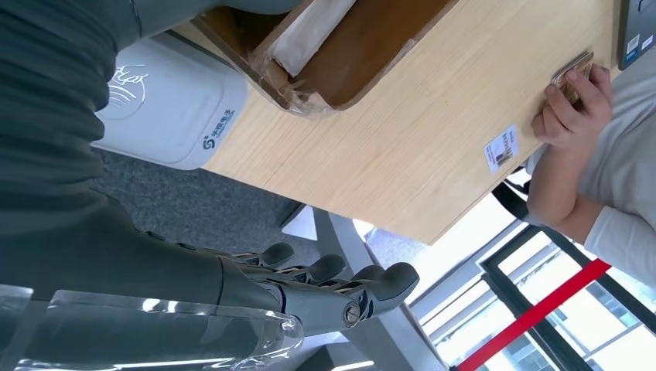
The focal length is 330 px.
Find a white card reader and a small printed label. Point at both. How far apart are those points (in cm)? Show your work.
White card reader: pixel (166, 104), depth ≈ 20.9 cm
Small printed label: pixel (503, 148), depth ≈ 49.6 cm
Offset across the image ≈ 36.6 cm
Depth offset = 49.6 - 20.9 = 28.7 cm
Distance = √(offset across the image² + depth offset²) = √(36.6² + 28.7²) = 46.5 cm
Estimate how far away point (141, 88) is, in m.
0.196
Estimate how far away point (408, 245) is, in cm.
242.2
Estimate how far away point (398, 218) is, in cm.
49.9
